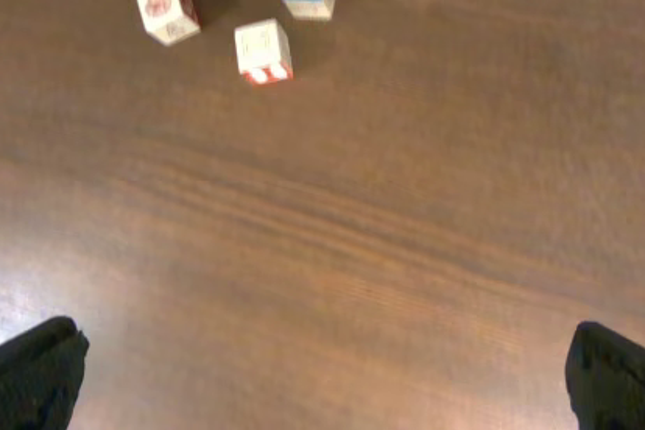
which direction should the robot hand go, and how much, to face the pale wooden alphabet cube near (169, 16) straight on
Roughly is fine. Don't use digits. one hundred eleven millimetres left, sixteen millimetres up
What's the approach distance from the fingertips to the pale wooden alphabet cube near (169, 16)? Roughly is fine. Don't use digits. two hundred ninety-six millimetres
